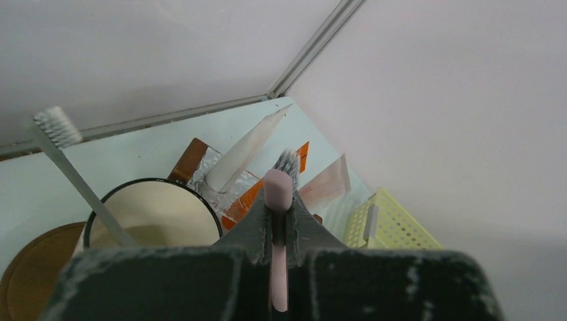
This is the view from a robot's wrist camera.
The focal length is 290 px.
I want the one farther from the camera, pixel (241, 152) or the black-rimmed white mug @ (154, 214). pixel (241, 152)
I'm trying to figure out if the pink handle @ (276, 190) or pixel (472, 223) is closer to the camera. Which? the pink handle @ (276, 190)
If I'm looking through this camera, how far away is the white toothbrush @ (59, 156)? No need to be exact. Don't use digits. fourteen centimetres
How long would a straight line from the black-rimmed white mug @ (154, 214) to the pink handle @ (276, 190) be? No need to be exact. Don't use digits. fourteen centimetres
What's the camera depth reading for pixel (507, 41)? No need to be exact. Don't use digits. fifty centimetres
Where along the depth axis is pixel (473, 87), counting from the camera? No need to be exact. Don't use digits. fifty-four centimetres
camera to pixel (545, 257) distance pls
No need to be exact. Don't use digits. fifty-six centimetres
Give me the depth of pixel (495, 120). No need to be exact. Don't use digits. fifty-four centimetres
